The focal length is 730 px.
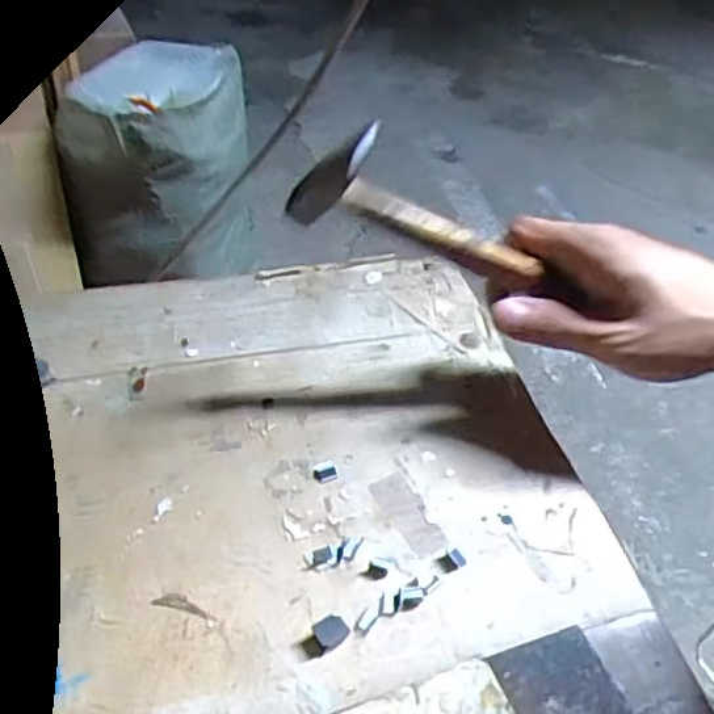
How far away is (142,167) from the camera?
112.8cm

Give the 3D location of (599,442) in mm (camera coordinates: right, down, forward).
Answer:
(466, 165, 1414)

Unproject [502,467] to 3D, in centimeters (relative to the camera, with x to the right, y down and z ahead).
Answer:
(7.6, 5.8, 38.4)

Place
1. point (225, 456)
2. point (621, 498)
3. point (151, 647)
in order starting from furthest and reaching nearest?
point (621, 498)
point (225, 456)
point (151, 647)

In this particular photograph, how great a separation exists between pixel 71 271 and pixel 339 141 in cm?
162.8

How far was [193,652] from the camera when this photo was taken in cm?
30.5

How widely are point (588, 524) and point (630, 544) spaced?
3.329 feet

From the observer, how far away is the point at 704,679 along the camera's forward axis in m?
1.063

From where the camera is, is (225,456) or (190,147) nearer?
(225,456)

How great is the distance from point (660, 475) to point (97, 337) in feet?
3.951

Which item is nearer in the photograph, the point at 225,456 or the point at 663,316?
the point at 663,316

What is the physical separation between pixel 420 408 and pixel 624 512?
1.042 m

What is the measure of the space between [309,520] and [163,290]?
0.205m

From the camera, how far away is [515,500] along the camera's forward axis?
1.206 feet

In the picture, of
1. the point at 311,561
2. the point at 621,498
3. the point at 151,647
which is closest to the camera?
the point at 151,647

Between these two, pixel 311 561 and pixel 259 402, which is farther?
pixel 259 402

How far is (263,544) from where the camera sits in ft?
1.136

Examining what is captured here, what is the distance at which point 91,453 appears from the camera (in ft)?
1.249

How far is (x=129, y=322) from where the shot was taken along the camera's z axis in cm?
46.0

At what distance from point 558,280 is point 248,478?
18.6 centimetres

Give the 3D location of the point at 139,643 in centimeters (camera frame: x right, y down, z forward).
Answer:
(-9.0, 11.9, 30.6)

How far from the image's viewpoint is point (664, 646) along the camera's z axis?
30.6 cm

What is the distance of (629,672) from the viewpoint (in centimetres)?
30.1
